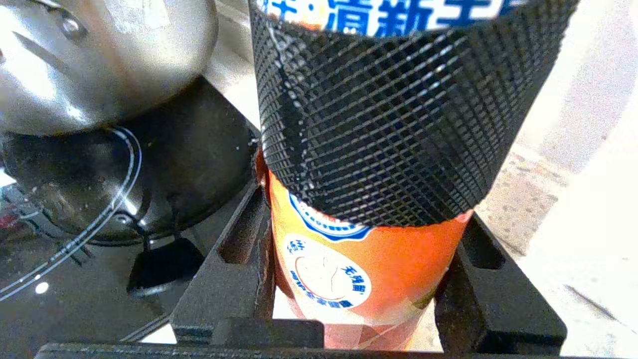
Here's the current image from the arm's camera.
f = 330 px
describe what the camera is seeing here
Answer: A black gripper is around an orange container with black mesh over part of it, next to a black stove with a shiny metal pot on it.
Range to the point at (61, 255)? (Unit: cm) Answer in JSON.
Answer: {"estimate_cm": 17.9}
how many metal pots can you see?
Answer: Just one
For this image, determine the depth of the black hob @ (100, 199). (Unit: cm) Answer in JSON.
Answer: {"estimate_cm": 21.1}
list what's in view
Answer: A metal pot, a black gas stove, an orange container with a black mesh around it, and black gripper jaws on a light countertop.
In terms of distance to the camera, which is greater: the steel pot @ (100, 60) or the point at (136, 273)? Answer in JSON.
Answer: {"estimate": "steel pot @ (100, 60)"}
